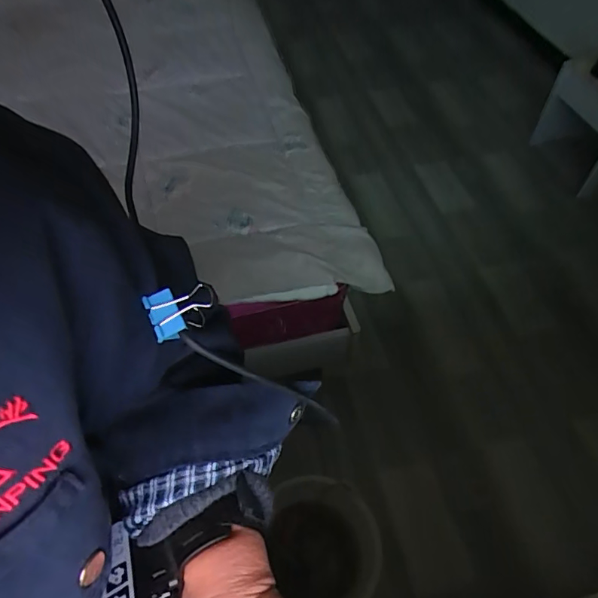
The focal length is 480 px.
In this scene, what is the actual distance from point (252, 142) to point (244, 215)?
0.734 ft

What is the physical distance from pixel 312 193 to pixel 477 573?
0.980 metres

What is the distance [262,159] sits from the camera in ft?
3.876

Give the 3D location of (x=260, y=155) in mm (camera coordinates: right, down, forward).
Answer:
(-97, -359, 1194)

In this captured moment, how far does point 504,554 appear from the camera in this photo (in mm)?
1140

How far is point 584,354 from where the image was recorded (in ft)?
4.935

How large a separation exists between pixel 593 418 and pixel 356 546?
2.756 feet

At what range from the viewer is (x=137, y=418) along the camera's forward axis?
0.289m

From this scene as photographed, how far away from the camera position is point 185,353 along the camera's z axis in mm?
314

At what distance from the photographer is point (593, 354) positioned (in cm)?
151.7

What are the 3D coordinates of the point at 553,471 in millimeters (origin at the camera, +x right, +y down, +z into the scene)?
(679, 460, 1275)

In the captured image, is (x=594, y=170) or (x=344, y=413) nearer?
(x=344, y=413)

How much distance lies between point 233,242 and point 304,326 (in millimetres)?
277

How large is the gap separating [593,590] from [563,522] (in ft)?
0.495

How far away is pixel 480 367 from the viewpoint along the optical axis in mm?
1369

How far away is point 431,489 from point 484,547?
17.2 cm

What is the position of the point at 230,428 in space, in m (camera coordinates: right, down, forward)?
(-0.038, 0.073, 0.269)

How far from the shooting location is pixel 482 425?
4.330 ft

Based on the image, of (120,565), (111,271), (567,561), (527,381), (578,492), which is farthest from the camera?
(527,381)

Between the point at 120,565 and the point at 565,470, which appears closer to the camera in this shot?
the point at 120,565

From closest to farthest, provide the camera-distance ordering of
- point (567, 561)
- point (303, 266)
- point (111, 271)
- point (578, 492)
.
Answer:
point (111, 271), point (303, 266), point (567, 561), point (578, 492)

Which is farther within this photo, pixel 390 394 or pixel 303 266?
pixel 390 394

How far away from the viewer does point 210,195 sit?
121.7 centimetres
